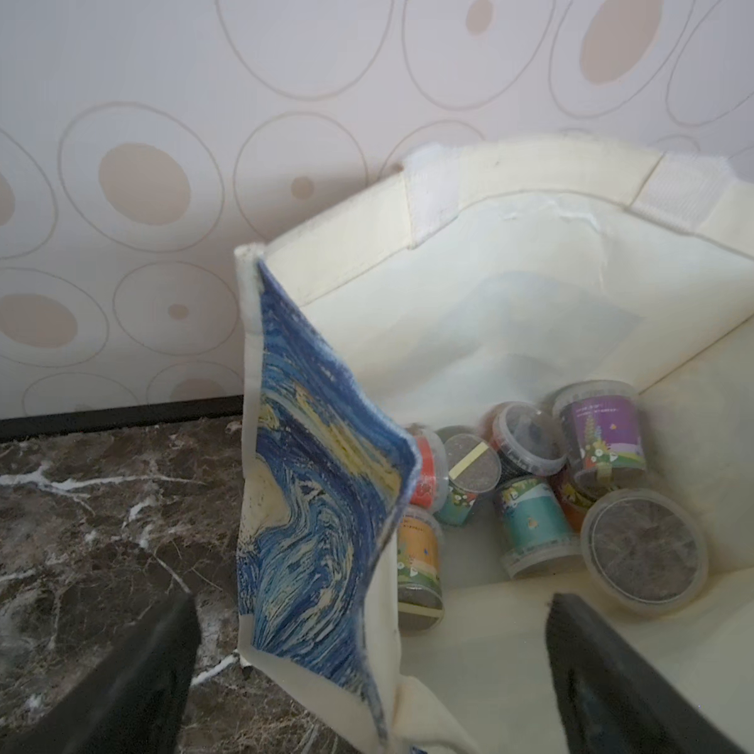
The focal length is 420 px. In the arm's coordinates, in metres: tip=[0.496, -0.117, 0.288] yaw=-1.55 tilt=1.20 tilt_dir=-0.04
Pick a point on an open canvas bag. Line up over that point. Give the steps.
Open canvas bag: at (524, 313)
Going straight down, the gripper lands at: (320, 724)
Gap right in the image ≈ 0.121 m
Gap up in the image ≈ 0.205 m
Image right, in the arm's axes = (cos(yaw), sin(yaw)) = (cos(-1.55), sin(-1.55)) = (0.021, -1.000)
Image up, in the arm's axes = (-sin(yaw), cos(yaw)) = (1.000, 0.021)
Move = gap right · image right + gap up · image up = 0.121 · (0.021, -1.000) + 0.205 · (1.000, 0.021) = (0.208, -0.117) m
Goal = tip + move = (0.496, -0.117) + (0.208, -0.117) = (0.704, -0.234) m
Distance to move = √(0.208² + (-0.117)²) = 0.239 m
Lined up to begin with (within 0.02 m)? 0.239 ≥ 0.02, so no
